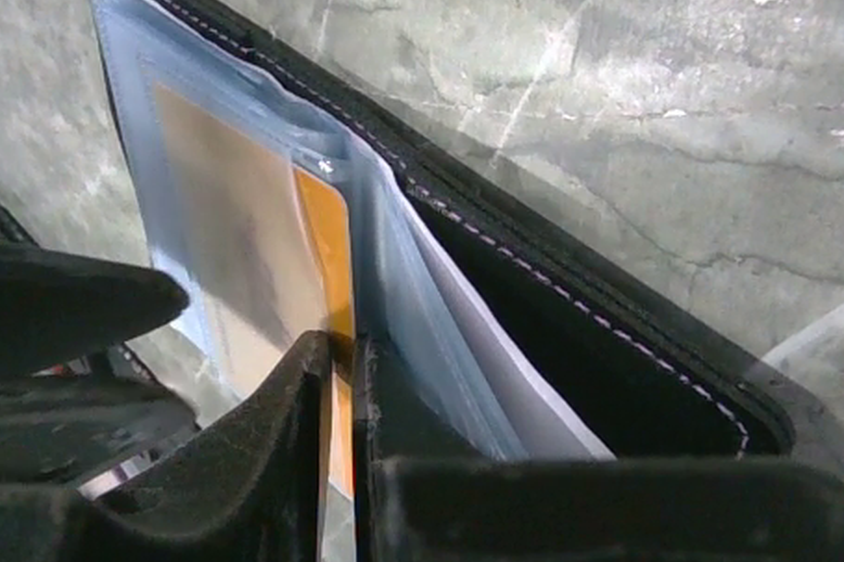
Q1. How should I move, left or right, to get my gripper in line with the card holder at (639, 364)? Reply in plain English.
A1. Right, that's it.

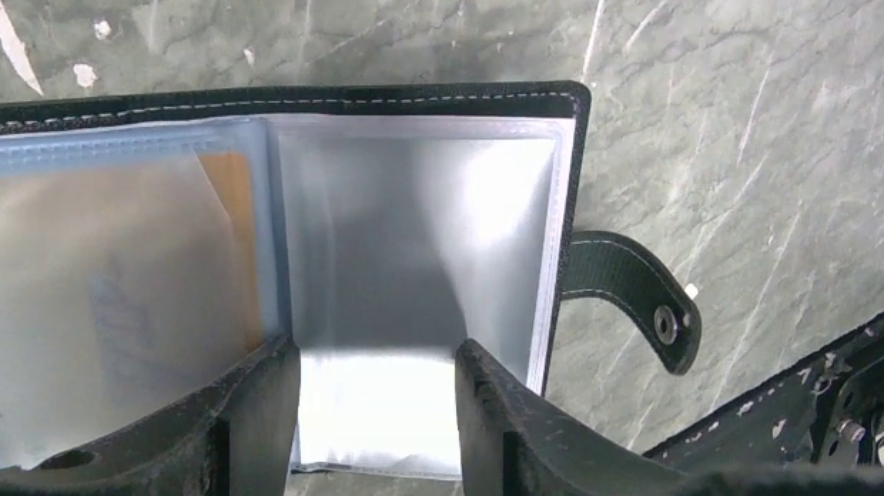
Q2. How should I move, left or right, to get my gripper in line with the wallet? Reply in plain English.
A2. Left, that's it.

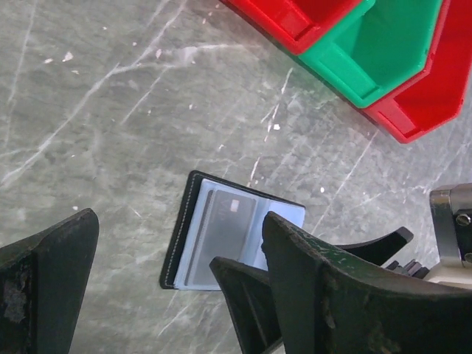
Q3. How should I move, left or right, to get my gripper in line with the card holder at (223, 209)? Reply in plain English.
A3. Right, that's it.

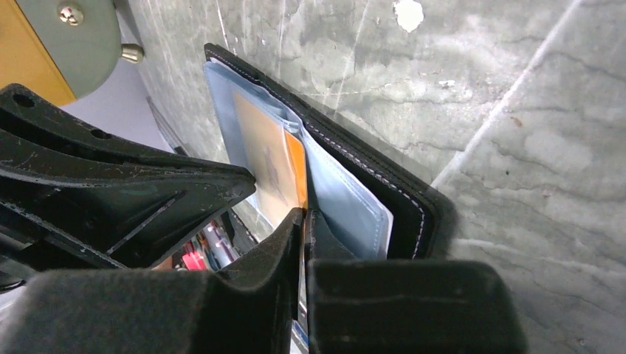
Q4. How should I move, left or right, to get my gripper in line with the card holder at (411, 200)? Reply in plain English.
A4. Right, that's it.

